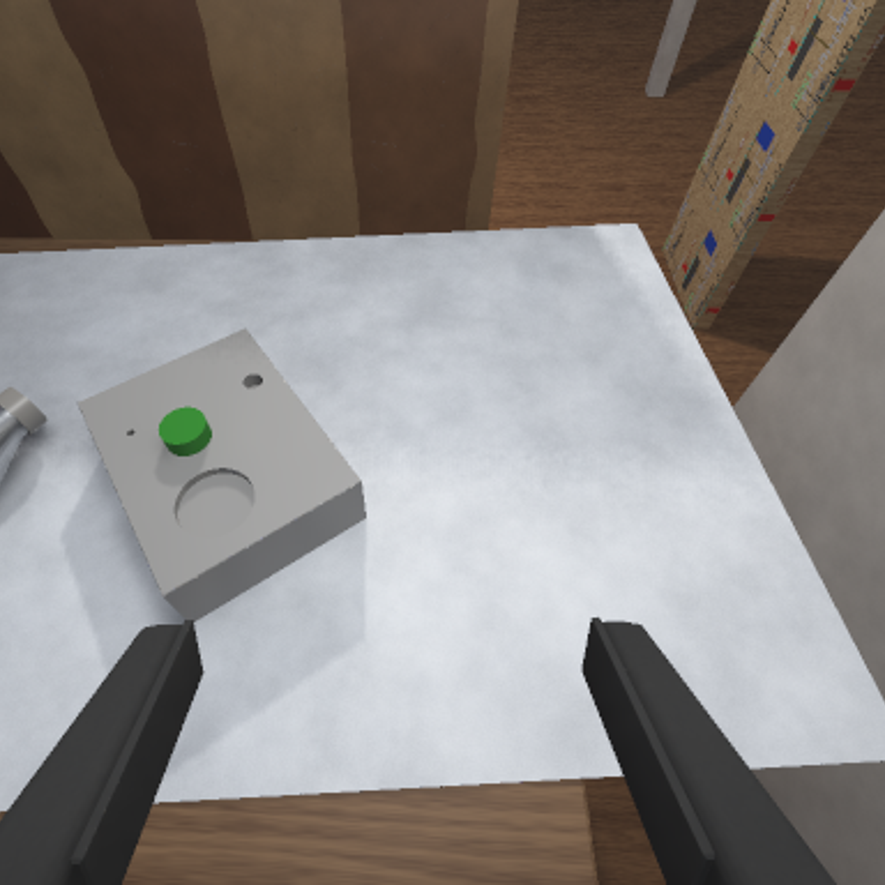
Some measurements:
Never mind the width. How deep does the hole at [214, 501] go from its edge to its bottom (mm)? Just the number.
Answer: 5
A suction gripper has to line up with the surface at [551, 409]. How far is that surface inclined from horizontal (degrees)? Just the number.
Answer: 0
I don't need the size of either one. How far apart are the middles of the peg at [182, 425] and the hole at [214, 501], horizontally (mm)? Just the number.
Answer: 49
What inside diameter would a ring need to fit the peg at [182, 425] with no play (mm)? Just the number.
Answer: 26
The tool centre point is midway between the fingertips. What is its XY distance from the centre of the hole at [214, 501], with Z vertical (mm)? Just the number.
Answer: 155
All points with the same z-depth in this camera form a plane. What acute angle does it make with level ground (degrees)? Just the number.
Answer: 35
